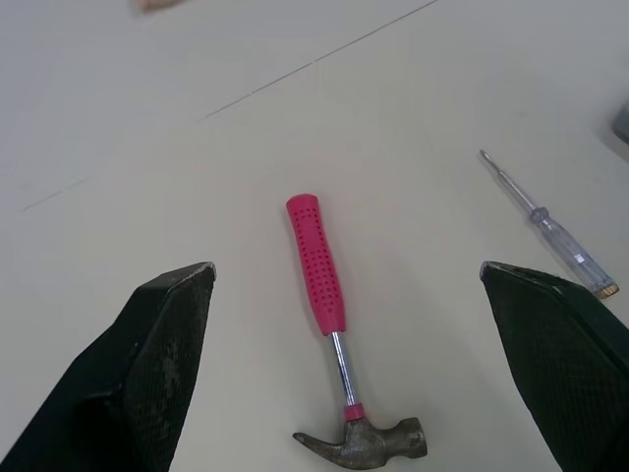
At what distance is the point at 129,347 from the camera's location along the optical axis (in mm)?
61

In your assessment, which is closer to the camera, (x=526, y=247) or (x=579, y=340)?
(x=579, y=340)

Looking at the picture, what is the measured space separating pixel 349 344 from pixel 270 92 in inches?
9.18

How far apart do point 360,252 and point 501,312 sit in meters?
0.18

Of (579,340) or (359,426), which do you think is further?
(359,426)

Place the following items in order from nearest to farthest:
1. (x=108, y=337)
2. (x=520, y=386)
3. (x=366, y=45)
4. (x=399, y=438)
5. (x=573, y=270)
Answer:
1. (x=108, y=337)
2. (x=520, y=386)
3. (x=399, y=438)
4. (x=573, y=270)
5. (x=366, y=45)

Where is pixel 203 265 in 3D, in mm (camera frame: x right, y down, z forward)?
(-27, 7, 95)

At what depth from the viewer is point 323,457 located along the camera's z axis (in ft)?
0.69

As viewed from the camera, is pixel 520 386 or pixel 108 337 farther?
pixel 520 386

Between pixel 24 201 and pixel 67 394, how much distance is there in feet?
1.13

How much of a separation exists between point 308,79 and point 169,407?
0.33 metres

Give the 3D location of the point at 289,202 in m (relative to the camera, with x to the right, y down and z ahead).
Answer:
(-0.019, -0.026, 0.285)

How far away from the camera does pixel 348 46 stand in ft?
1.20

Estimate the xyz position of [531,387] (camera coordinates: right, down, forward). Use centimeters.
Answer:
(4.5, 3.1, 8.0)

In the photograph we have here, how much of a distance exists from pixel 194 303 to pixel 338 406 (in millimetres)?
171

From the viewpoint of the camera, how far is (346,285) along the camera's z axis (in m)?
0.26

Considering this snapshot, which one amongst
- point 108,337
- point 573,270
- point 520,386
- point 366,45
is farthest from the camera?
point 366,45

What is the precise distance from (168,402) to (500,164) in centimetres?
29.4

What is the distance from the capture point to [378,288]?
0.846 feet

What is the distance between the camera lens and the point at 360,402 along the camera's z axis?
22.2 cm

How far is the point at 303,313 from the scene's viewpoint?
25.5 cm

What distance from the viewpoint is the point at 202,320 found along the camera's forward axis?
9.3 centimetres

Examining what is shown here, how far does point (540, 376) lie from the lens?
76 millimetres
